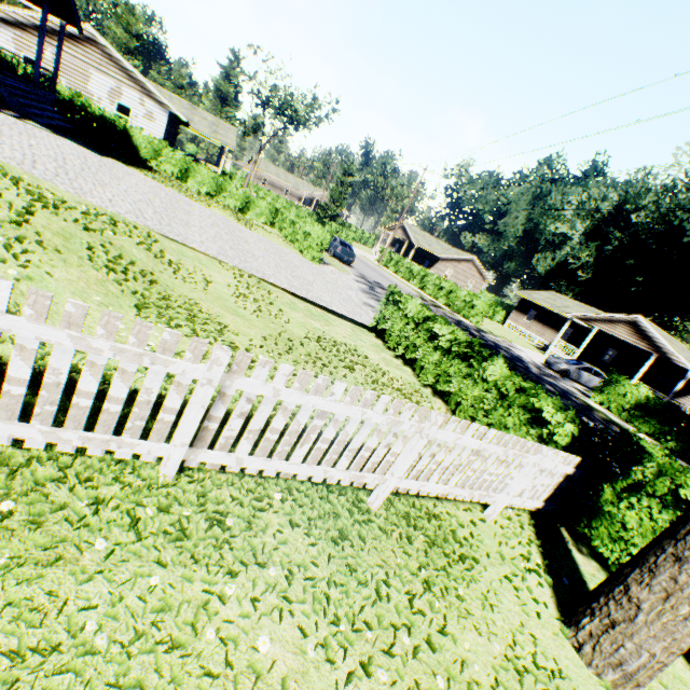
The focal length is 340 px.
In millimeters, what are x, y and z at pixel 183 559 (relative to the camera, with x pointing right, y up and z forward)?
(-1192, -1582, 2551)

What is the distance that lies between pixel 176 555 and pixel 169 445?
0.83 metres

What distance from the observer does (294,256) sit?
19750 millimetres

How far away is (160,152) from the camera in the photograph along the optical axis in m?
23.5

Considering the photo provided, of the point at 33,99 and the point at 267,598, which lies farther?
the point at 33,99

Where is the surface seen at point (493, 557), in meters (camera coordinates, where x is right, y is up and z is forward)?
(2.04, -2.93, 4.75)

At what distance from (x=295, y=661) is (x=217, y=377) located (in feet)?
6.79

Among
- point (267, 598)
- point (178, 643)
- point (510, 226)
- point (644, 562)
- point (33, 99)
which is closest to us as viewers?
point (178, 643)

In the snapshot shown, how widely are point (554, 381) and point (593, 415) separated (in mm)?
4599

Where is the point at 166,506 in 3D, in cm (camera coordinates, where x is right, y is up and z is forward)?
(-142, -129, 275)

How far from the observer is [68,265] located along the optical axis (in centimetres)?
498

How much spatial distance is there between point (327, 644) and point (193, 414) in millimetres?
1986

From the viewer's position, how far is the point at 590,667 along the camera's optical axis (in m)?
3.83

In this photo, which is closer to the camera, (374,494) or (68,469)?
(68,469)

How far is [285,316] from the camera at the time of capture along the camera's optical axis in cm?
927

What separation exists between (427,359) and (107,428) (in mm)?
8582

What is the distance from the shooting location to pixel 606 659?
148 inches

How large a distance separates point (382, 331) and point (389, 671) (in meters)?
11.3

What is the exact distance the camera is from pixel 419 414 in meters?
3.86

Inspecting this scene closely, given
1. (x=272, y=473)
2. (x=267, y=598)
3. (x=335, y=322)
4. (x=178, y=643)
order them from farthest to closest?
(x=335, y=322) > (x=272, y=473) > (x=267, y=598) > (x=178, y=643)

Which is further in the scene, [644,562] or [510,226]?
[510,226]

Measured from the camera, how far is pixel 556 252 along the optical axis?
71.9 meters

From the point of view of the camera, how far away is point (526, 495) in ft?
18.9
